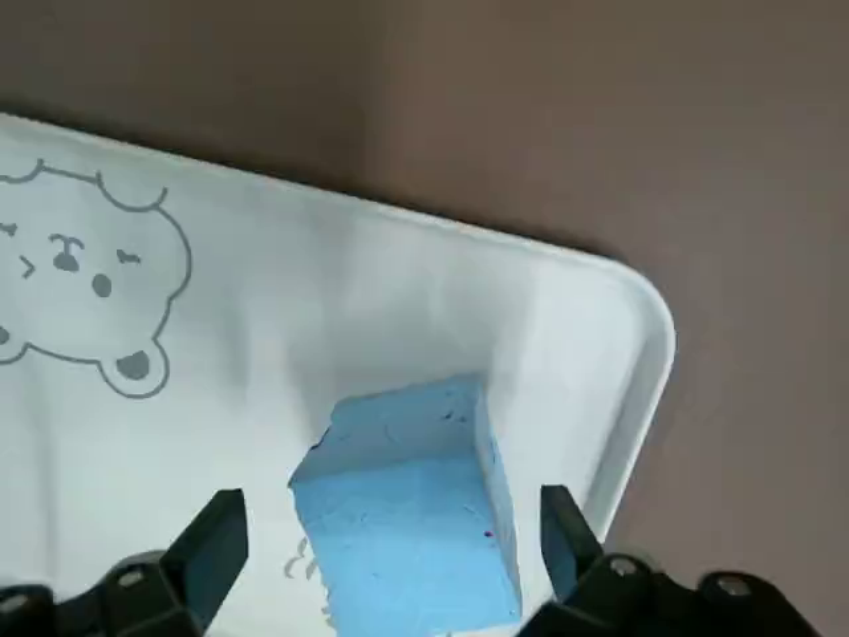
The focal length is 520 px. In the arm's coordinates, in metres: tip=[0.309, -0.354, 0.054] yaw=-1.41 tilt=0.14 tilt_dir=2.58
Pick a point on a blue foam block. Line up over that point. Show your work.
Blue foam block: pixel (405, 511)
Going straight down, the gripper lands at: (398, 500)
Error right in the image ~ 0.004 m
Error up in the image ~ 0.003 m
Image right, in the arm's axes = (cos(yaw), sin(yaw)) = (cos(-1.41), sin(-1.41)) = (0.160, -0.987)
Image up, in the arm's axes = (-sin(yaw), cos(yaw)) = (0.987, 0.160)
Move = error right * image right + error up * image up = 0.004 * (0.160, -0.987) + 0.003 * (0.987, 0.160) = (0.004, -0.003) m
New position = tip + move = (0.309, -0.354) + (0.004, -0.003) = (0.313, -0.357) m
Distance to move = sqrt(0.004**2 + (-0.003)**2) = 0.005 m
Lined up before the move (within 0.02 m)? 0.005 < 0.02, so yes
